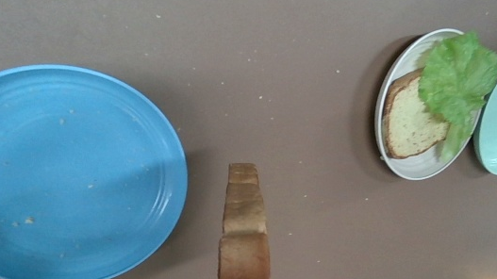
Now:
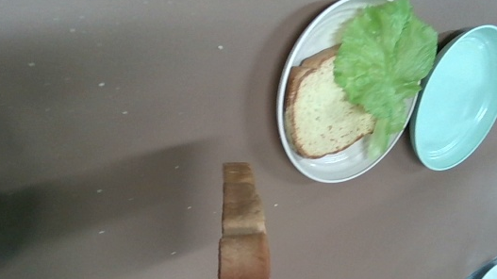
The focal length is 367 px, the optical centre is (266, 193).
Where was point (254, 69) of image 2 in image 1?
[358, 87]
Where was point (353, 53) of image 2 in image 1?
[433, 74]
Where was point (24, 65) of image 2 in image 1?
[218, 83]
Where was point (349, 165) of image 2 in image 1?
[426, 166]
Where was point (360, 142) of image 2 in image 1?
[435, 148]
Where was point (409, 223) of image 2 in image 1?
[472, 225]
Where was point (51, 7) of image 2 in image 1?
[239, 45]
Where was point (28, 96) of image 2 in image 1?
[217, 105]
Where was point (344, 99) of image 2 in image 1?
[425, 111]
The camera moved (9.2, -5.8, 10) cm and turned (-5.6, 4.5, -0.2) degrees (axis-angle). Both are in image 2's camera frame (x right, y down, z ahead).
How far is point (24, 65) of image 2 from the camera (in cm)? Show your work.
Match in image 1: (218, 83)
Lens distortion: small
Without the rotation = (218, 83) rotated by (5.6, -4.5, 0.2) degrees = (187, 41)
Parallax in x = 187 − 24 = 163 px
Pixels from centre = 187 − 266 = -79 px
Depth = (focal length × move right − pixels from centre × move ahead) ÷ parallax = (367 × 9.2 − (-79) × 10) ÷ 163 = (3376.4 − (-790)) ÷ 163 = 4166.4 ÷ 163 = 25.6 cm
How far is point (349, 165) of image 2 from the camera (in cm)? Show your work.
Match in image 1: (426, 166)
Lens distortion: small
Without the rotation = (426, 166) rotated by (5.6, -4.5, 0.2) degrees = (395, 131)
Parallax in x = 395 − 349 = 46 px
Pixels from centre = 395 − 266 = 129 px
Depth = (focal length × move right − pixels from centre × move ahead) ÷ parallax = (367 × 9.2 − 129 × 10) ÷ 46 = (3376.4 − 1290) ÷ 46 = 2086.4 ÷ 46 = 45.4 cm
